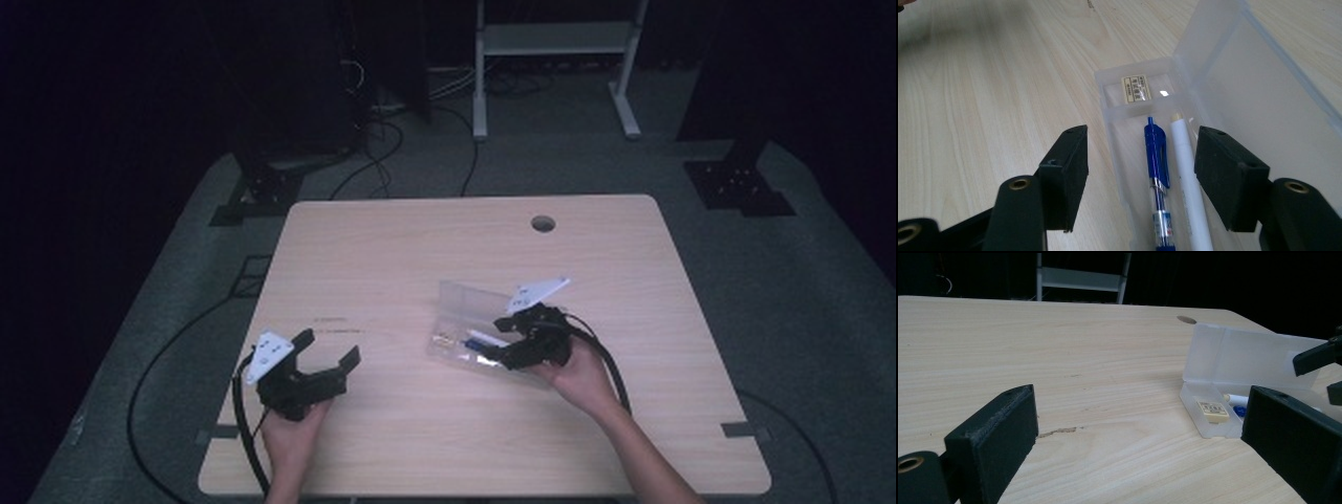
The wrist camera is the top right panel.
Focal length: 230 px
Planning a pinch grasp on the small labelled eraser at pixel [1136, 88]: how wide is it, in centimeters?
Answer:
approximately 2 cm
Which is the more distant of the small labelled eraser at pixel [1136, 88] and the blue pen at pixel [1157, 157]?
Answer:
the small labelled eraser
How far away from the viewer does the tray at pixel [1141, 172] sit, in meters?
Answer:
approximately 0.17 m
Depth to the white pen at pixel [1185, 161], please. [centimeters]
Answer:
approximately 16 cm
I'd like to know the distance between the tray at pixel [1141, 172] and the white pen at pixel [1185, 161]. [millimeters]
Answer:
approximately 34 mm
